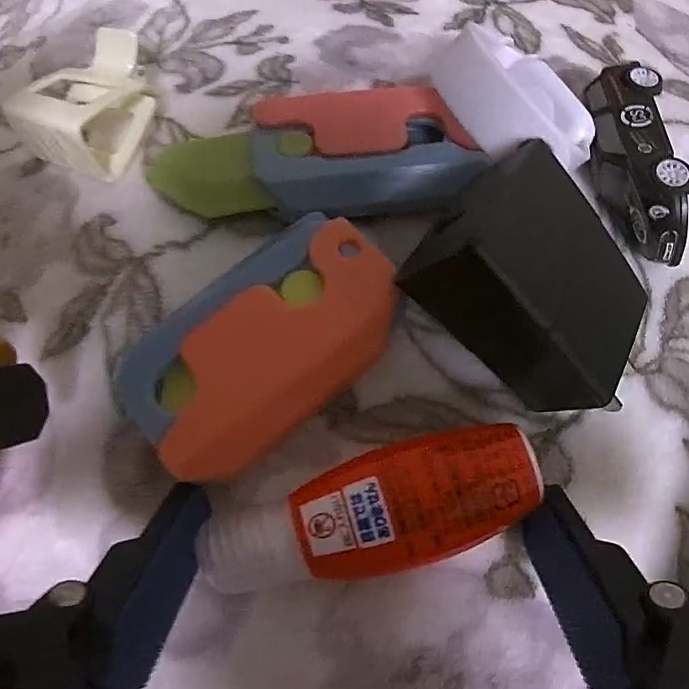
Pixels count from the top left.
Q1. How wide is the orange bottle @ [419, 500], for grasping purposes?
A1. 2.5 cm

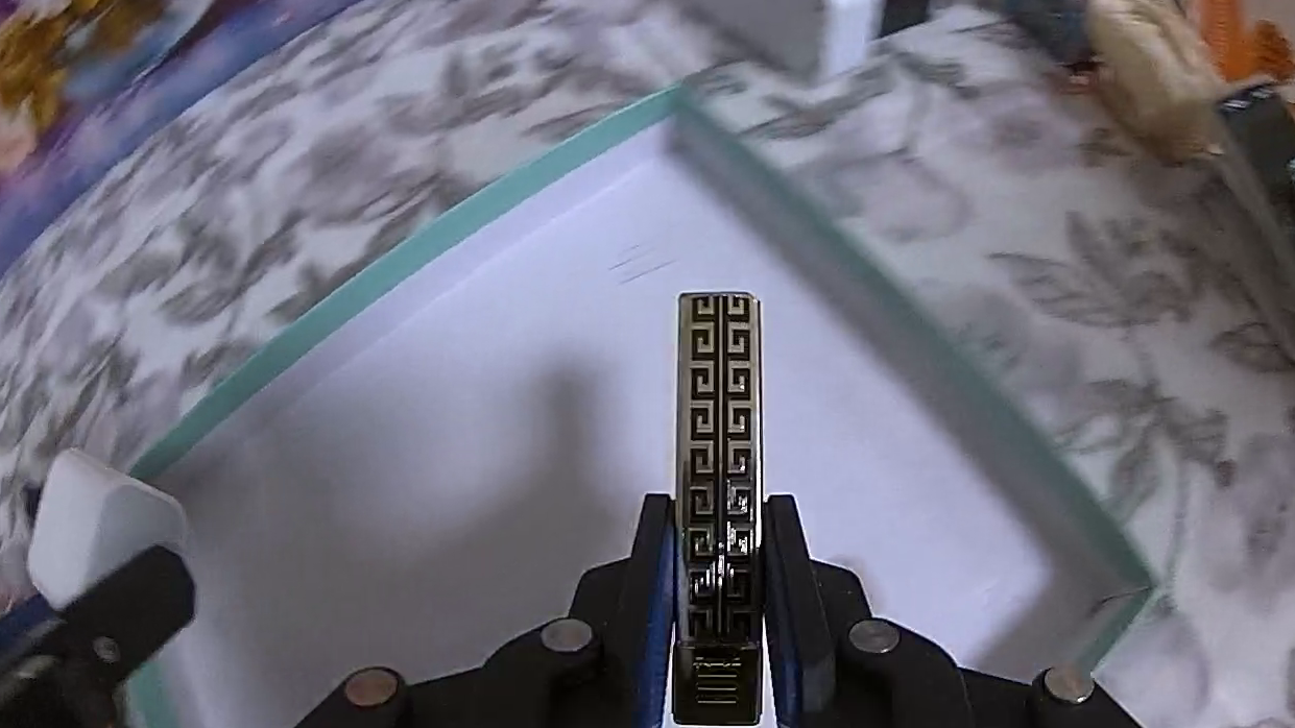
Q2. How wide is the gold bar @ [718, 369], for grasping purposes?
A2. 1.5 cm

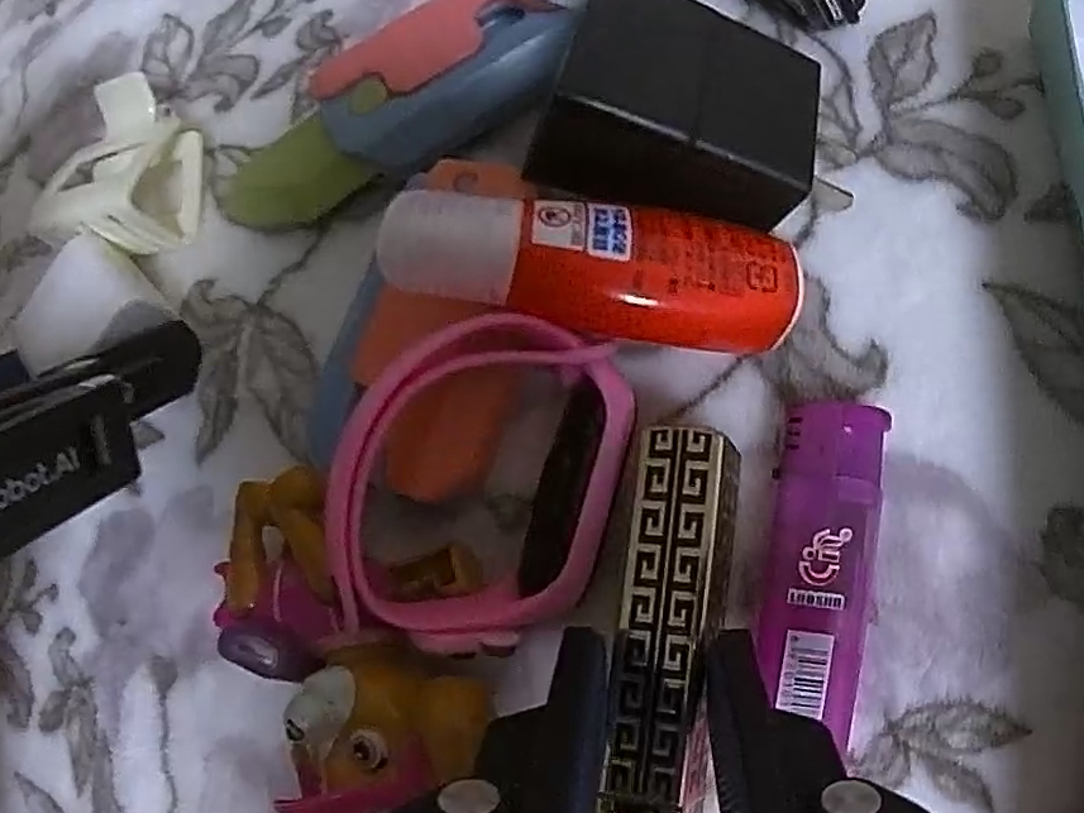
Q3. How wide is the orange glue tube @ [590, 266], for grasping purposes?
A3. 2.3 cm

